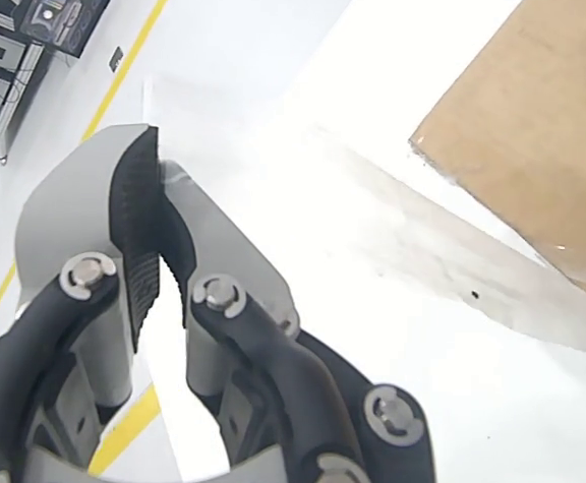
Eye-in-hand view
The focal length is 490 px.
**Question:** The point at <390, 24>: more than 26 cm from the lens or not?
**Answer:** yep

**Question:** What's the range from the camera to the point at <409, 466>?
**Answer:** Its depth is about 7.7 cm.

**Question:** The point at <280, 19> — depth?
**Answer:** Looks like 153.4 cm.

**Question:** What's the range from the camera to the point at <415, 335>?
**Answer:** It's roughly 44.7 cm from the lens.

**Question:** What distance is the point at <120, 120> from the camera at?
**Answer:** Its depth is about 210.0 cm.

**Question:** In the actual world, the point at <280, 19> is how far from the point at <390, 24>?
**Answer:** It comes to 115.3 cm.

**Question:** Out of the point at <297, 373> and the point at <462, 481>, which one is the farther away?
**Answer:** Looks like the point at <462, 481>.

